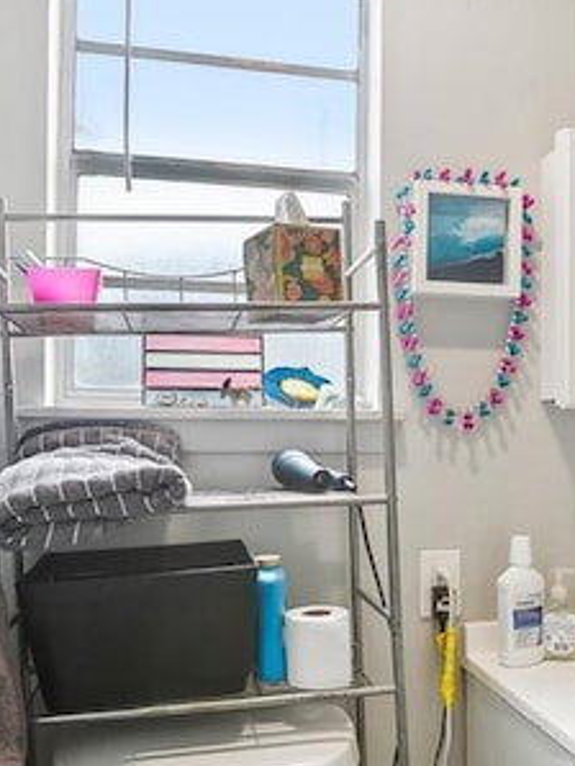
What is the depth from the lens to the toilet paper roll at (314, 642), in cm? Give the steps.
Edge pixels: (319, 604), (319, 690)
Physical span across the line of sight ≈ 13.0 cm
Apparent span = 690 − 604 = 86 px
Focal length ≈ 740 px
Distance from the camera = focal length × physical span / apparent span = 740 × 13.0 / 86 = 111.9 cm
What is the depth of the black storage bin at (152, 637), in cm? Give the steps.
Edge pixels: (21, 626), (257, 626)
Physical span across the line of sight ≈ 32.9 cm
Apparent span = 257 − 21 = 236 px
Distance from the camera = focal length × physical span / apparent span = 740 × 32.9 / 236 = 103.2 cm
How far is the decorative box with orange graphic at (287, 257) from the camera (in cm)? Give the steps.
Edge pixels: (242, 262), (343, 262)
Physical span across the line of sight ≈ 15.5 cm
Apparent span = 343 − 242 = 101 px
Distance from the camera = focal length × physical span / apparent span = 740 × 15.5 / 101 = 113.6 cm
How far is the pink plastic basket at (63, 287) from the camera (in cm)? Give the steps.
Edge pixels: (26, 282), (102, 284)
Physical span across the line of sight ≈ 11.4 cm
Apparent span = √((102 − 26)² + (284 − 282)²) = 76 px
Distance from the camera = focal length × physical span / apparent span = 740 × 11.4 / 76 = 111.0 cm
